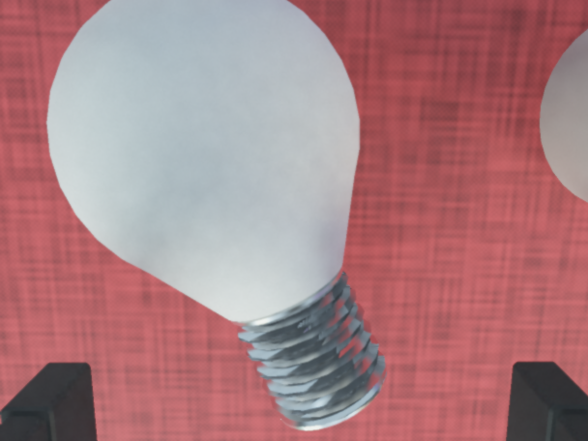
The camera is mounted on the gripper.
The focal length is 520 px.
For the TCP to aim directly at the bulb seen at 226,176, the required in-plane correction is 1.1 centimeters to the left and 5.1 centimeters up.
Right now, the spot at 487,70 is 8.9 centimeters from the gripper tips.
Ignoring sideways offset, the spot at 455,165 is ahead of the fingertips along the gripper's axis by 3.3 centimeters.
